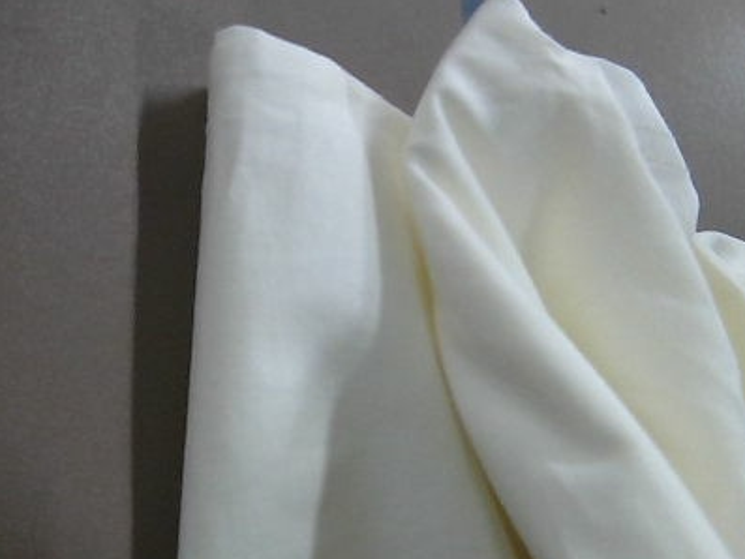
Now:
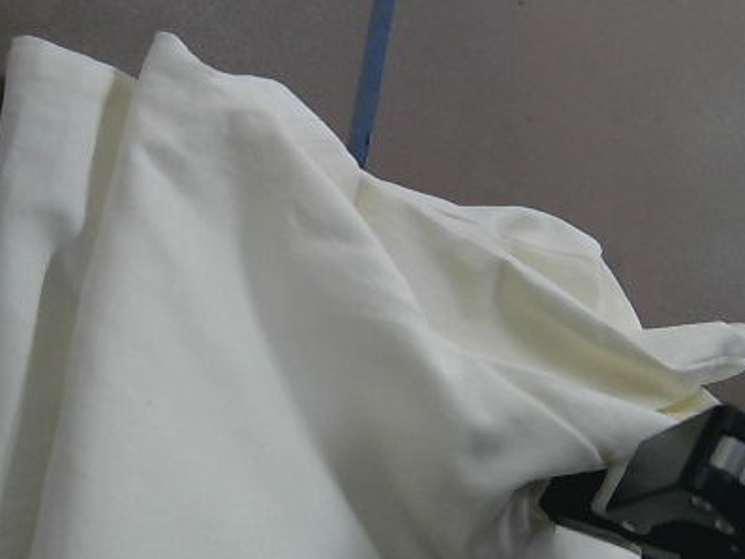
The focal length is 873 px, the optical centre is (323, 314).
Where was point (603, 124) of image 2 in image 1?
[705, 125]
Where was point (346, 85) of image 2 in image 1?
hidden
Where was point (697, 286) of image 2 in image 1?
out of view
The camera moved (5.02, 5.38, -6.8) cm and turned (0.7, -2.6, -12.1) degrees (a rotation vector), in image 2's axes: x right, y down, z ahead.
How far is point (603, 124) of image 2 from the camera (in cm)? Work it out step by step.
In image 1: (705, 125)
Lens distortion: small
Corrected for the turn = (705, 125) rotated by (-0.7, 2.6, 12.1) degrees = (783, 222)
Parallax in x = 783 - 603 = 180 px
Pixels from centre = 783 - 323 = 460 px
Depth = (focal length · move right - pixels from centre · move ahead) / parallax = (873 · 5.02 - 460 · (-6.8)) / 180 = (4382.46 - (-3128)) / 180 = 7510.46 / 180 = 41.7 cm
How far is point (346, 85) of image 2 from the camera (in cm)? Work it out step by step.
In image 1: hidden, so can't triangulate
Depth ≈ 31.6 cm
